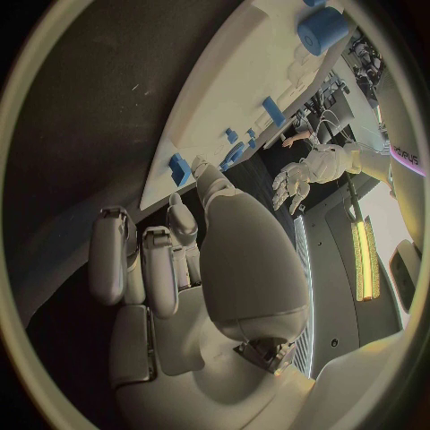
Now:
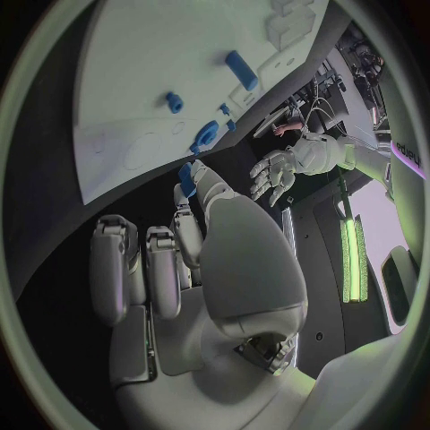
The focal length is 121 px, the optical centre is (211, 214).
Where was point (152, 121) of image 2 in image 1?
[207, 146]
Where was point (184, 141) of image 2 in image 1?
[219, 159]
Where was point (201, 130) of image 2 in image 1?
[231, 150]
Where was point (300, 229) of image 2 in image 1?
[313, 237]
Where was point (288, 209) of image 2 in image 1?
[299, 217]
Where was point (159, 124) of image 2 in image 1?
[210, 148]
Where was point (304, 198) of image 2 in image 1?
[315, 205]
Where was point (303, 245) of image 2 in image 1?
[316, 253]
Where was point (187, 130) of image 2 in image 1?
[223, 151]
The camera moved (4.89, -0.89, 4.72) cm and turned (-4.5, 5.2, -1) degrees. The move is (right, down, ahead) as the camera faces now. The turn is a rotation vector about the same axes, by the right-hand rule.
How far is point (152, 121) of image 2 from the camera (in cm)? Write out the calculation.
In image 1: (207, 146)
Lens distortion: too large to triangulate
Estimated depth ≈ 11.5 cm
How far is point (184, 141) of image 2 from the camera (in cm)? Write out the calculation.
In image 1: (219, 159)
Lens distortion: too large to triangulate
Estimated depth ≈ 22.7 cm
